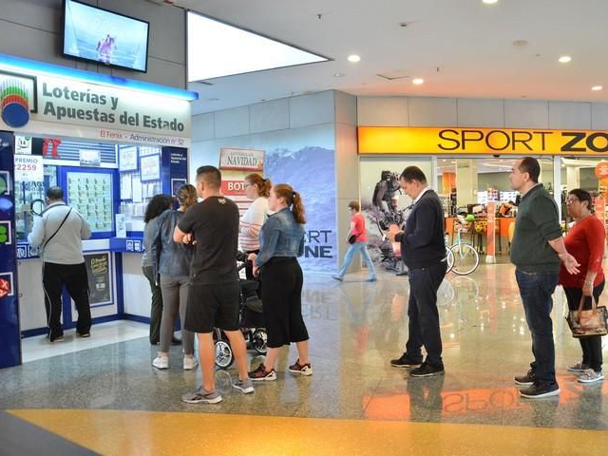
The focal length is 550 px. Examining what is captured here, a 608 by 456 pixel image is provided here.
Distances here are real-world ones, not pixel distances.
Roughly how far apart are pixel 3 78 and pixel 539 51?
24.4ft

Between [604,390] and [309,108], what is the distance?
8.39 meters

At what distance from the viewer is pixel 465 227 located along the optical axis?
13.1m

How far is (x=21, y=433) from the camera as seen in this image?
3.32 m

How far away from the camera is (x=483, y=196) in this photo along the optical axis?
1415cm

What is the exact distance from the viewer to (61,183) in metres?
6.06

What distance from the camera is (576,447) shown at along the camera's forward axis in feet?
9.77

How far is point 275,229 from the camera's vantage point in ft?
13.2

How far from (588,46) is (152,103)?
658 centimetres

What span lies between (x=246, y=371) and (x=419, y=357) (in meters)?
1.47

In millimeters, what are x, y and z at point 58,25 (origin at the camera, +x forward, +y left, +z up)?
(5080, 2254, 1862)

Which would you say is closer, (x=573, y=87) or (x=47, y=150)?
(x=47, y=150)

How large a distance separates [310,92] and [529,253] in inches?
318

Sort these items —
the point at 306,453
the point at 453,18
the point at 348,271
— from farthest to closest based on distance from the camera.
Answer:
the point at 348,271
the point at 453,18
the point at 306,453

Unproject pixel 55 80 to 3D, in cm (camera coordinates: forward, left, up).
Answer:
(491, 221, 131)

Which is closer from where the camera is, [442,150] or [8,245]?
[8,245]

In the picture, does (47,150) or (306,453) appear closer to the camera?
(306,453)

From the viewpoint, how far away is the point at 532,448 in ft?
9.77

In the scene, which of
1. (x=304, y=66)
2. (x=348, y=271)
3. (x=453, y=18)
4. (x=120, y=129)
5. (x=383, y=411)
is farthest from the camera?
(x=348, y=271)

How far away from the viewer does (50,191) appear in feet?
18.5

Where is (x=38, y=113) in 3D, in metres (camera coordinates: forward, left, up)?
(4.80, 2.30, 0.99)

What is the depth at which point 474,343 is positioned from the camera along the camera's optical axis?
17.3ft

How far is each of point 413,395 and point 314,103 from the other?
8146 millimetres
